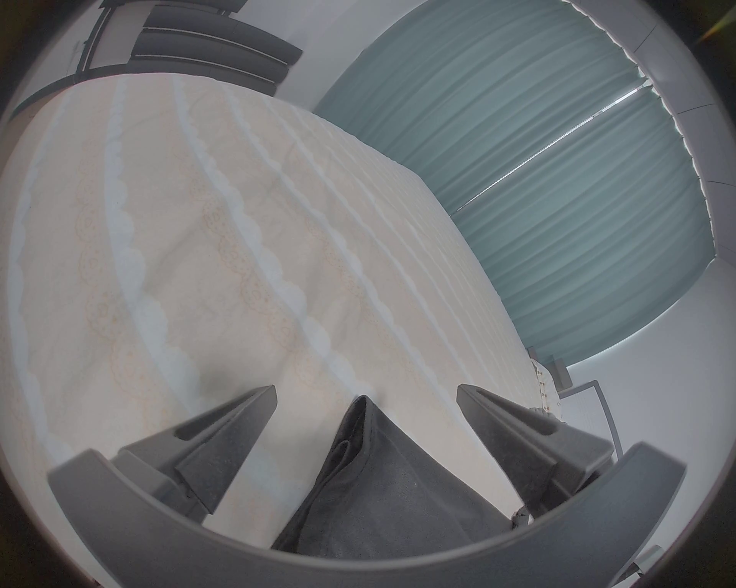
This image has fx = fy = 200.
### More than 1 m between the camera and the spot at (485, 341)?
No.

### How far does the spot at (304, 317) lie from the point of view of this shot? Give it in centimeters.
I'd say 12.7 cm.

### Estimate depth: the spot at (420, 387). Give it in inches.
Estimated at 6.9 in.

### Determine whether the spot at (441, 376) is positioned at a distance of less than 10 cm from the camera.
No.

